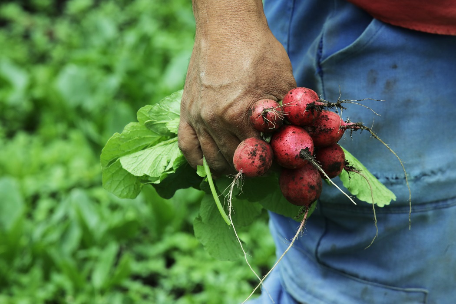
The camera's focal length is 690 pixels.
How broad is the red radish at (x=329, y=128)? 29 millimeters.
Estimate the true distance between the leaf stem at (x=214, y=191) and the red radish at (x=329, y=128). 110 millimeters.
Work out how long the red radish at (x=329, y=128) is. 50 millimeters.
